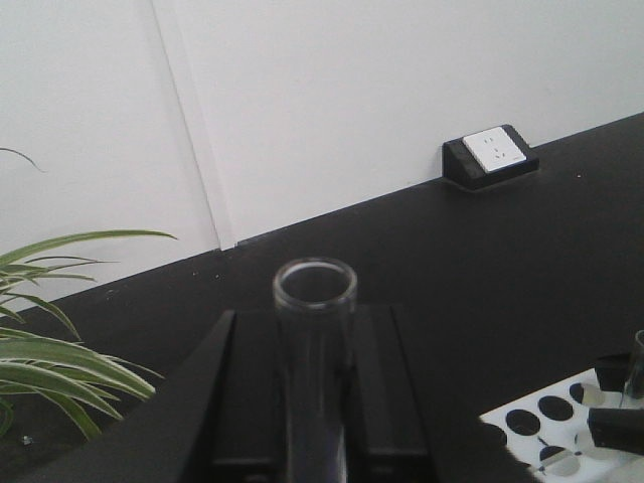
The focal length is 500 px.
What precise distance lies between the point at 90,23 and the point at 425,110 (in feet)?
1.802

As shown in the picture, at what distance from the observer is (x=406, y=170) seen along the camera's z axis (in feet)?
3.042

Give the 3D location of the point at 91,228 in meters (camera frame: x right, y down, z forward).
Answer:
(-0.330, 0.014, 0.749)

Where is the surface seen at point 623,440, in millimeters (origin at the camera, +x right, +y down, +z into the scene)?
(193, 137, 309)

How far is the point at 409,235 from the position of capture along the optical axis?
2.579 ft

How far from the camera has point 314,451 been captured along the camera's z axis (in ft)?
0.333

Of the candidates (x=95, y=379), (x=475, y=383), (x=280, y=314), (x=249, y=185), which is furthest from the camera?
(x=249, y=185)

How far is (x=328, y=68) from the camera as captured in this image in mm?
792

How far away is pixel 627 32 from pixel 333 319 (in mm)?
1169

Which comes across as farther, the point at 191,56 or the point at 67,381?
the point at 191,56

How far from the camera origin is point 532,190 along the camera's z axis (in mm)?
857

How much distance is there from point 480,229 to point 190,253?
467 millimetres

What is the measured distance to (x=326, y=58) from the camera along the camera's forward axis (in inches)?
30.92

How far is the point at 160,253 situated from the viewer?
2.648 feet

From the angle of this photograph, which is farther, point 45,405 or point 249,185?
point 249,185

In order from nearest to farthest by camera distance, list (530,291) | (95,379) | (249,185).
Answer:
(95,379) → (530,291) → (249,185)

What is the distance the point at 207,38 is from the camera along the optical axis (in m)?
0.708

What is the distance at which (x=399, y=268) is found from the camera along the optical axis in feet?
2.331

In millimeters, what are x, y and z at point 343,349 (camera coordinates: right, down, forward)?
(6, 25, 97)

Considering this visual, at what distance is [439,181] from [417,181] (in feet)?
0.135

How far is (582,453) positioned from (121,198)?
652 mm
